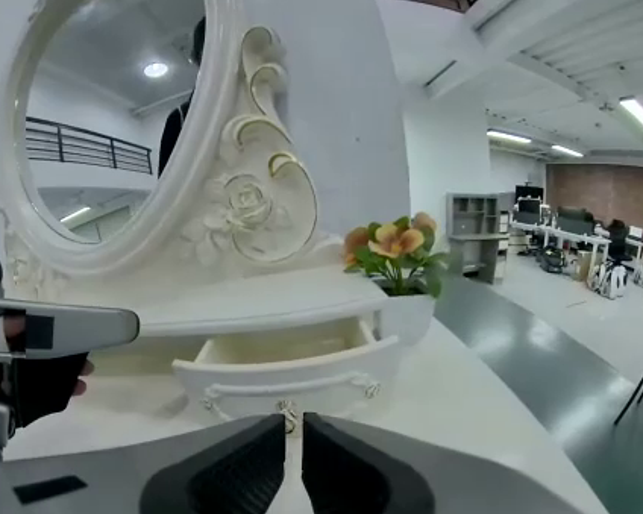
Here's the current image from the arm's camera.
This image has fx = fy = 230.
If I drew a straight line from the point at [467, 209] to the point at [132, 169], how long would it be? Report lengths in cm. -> 554.3 centimetres.
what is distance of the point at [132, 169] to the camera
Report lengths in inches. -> 130.2 inches.
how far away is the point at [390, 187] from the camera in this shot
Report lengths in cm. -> 32.9 centimetres.
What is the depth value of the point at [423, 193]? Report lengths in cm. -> 304.7 centimetres.
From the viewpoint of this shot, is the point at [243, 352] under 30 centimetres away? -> Yes.
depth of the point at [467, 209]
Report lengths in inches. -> 124.1 inches.
